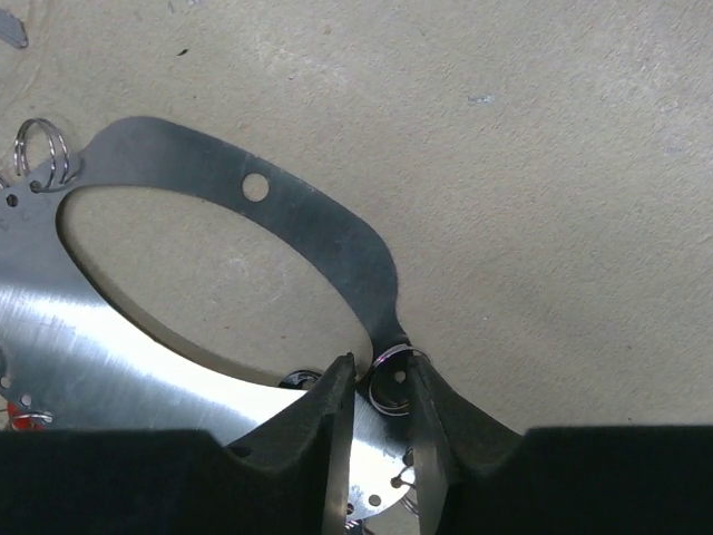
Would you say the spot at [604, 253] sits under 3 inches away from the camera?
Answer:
No
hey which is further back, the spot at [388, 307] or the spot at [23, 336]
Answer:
The spot at [23, 336]
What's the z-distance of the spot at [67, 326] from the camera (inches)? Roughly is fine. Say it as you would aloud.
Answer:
Seven inches
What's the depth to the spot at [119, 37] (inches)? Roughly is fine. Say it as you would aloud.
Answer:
Six inches
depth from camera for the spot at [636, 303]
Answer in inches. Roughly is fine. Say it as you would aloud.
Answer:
Five inches
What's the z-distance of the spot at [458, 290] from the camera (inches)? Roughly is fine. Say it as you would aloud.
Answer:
Six inches
